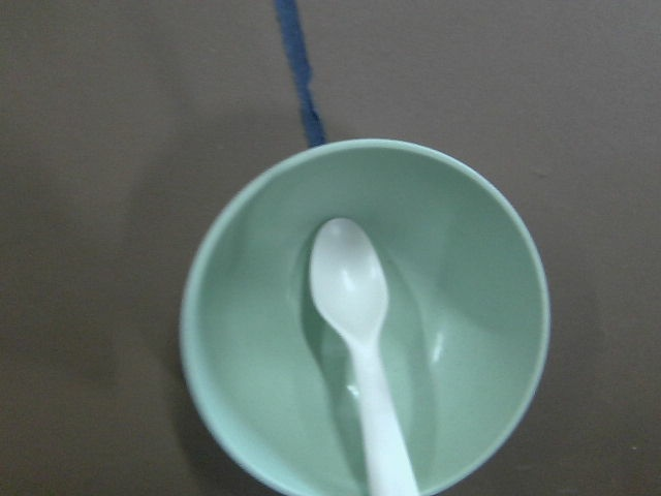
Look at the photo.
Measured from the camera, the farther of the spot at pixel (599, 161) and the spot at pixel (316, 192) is the spot at pixel (599, 161).
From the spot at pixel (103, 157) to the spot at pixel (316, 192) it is 9 centimetres.
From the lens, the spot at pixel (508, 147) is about 24 centimetres away.
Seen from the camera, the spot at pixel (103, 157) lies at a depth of 21 centimetres.
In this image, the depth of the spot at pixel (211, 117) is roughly 22 centimetres.
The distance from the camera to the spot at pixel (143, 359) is 22 centimetres.
